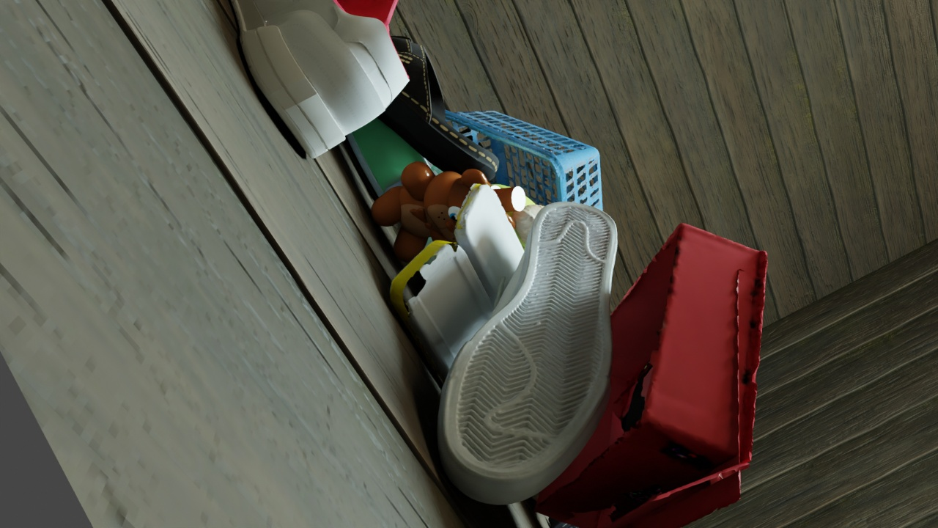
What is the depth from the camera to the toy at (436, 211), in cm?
55.4
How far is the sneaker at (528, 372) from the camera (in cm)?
43.0
